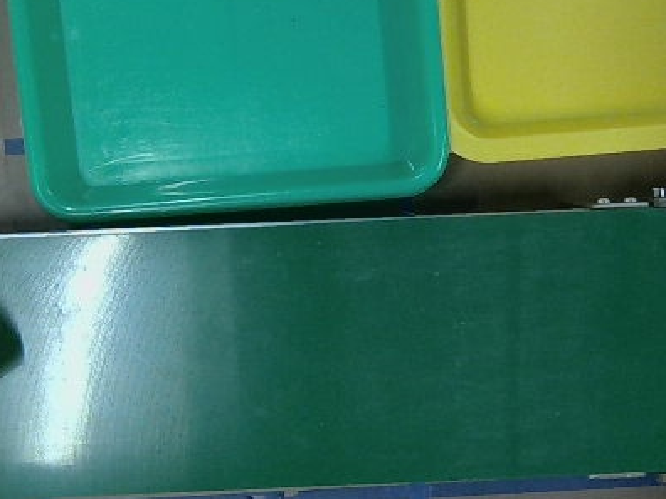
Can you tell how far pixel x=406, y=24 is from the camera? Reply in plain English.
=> Roughly 467 mm.
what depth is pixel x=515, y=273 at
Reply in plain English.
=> 427 mm.
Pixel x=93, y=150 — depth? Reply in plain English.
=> The camera is 504 mm from pixel x=93, y=150.
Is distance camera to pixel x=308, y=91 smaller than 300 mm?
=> no
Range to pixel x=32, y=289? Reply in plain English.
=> 456 mm.
